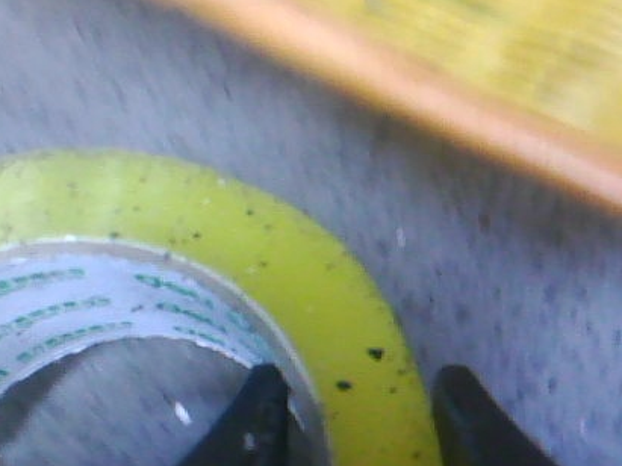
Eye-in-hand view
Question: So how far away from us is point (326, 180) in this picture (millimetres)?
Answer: around 203 mm

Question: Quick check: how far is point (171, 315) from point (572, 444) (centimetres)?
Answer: around 9.6 cm

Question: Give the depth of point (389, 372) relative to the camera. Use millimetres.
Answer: around 99 mm

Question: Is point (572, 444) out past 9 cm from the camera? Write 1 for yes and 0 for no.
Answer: 1

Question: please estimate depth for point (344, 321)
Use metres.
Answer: around 0.101 m

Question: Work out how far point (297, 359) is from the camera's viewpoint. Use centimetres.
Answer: around 10.0 cm

